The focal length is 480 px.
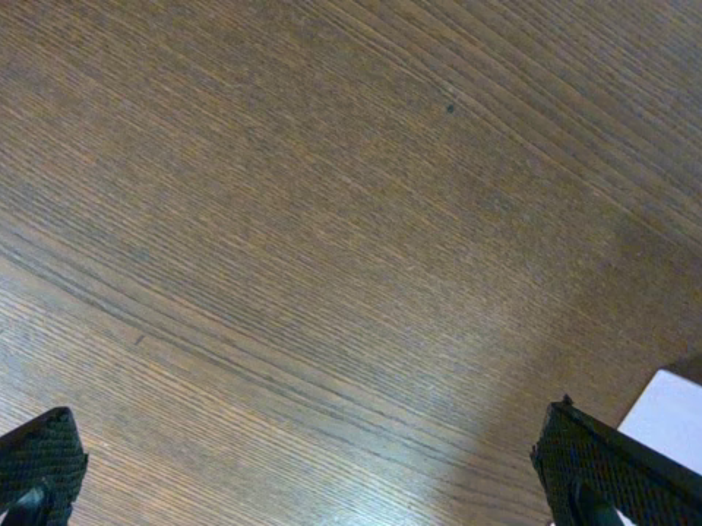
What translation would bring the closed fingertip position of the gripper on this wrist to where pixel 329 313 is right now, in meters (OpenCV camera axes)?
(-0.002, -0.010, 0.132)

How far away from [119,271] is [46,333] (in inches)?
1.77

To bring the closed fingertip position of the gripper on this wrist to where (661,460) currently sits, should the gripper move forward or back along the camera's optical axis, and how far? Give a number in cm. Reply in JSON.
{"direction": "back", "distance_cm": 2.2}

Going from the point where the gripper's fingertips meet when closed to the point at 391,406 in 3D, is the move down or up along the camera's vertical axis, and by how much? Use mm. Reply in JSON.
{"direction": "down", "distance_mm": 38}

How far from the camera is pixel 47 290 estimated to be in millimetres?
205

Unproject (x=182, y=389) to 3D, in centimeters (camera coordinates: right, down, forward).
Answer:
(-8.1, 6.0, 22.1)

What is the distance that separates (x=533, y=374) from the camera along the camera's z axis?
248 millimetres

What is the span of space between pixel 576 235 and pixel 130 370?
225mm

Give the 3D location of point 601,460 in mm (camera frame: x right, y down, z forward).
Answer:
(40, 32, 79)

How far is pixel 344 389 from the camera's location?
0.23 metres

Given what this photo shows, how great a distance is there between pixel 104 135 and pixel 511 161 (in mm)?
187

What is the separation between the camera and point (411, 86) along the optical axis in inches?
8.63

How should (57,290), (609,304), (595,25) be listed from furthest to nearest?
(609,304)
(595,25)
(57,290)

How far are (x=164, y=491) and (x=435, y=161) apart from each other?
207 mm

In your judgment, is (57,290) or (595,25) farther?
(595,25)

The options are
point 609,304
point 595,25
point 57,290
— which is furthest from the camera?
point 609,304

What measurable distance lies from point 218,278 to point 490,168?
0.453ft

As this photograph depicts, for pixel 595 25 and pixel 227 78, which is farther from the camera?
pixel 595 25

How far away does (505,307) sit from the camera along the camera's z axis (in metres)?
0.24

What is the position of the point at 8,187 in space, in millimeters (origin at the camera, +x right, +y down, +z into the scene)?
(-151, -33, 197)

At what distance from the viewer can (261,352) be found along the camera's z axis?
224mm

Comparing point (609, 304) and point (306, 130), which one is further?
point (609, 304)

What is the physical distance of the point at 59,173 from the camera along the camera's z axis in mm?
199

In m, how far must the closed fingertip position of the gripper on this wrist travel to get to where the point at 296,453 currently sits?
0.15

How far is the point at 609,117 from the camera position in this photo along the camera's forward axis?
23.6 cm

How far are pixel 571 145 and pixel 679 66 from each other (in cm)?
6.4

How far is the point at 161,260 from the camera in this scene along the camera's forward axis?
21.1 cm
